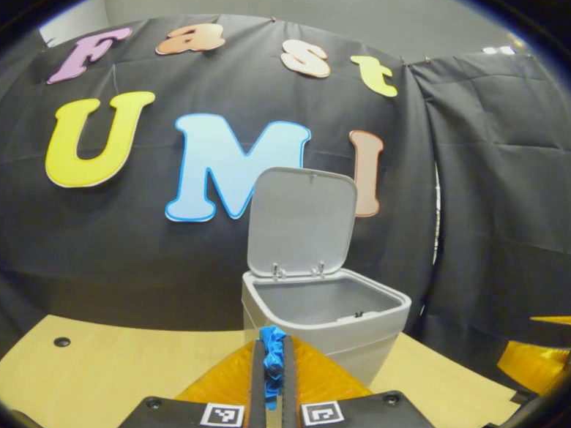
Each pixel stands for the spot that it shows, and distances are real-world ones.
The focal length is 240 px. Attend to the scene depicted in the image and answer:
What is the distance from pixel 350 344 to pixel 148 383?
43.7cm

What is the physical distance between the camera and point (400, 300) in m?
0.303

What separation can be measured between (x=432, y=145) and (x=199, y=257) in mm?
1138

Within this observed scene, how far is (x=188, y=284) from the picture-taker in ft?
1.939

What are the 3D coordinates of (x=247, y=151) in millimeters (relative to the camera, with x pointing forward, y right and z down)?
(658, -107, -211)

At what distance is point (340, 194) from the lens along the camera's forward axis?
0.475 metres

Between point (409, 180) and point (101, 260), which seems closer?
point (101, 260)

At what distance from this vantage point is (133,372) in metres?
0.326

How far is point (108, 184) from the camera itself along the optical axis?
50.4cm

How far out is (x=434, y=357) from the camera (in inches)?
17.83

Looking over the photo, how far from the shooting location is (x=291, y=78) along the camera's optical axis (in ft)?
2.341

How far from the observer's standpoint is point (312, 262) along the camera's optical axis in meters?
0.459

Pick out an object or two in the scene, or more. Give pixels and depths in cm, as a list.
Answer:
- grey bin (325, 314): 46.7 cm
- light wooden table (109, 377): 27.5 cm
- blue crumpled paper (272, 355): 10.3 cm

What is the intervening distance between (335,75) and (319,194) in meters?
0.703

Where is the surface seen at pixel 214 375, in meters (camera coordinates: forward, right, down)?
(0.080, -0.032, 0.084)

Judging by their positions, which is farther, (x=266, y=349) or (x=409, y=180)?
(x=409, y=180)

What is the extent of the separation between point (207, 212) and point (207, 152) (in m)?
0.190
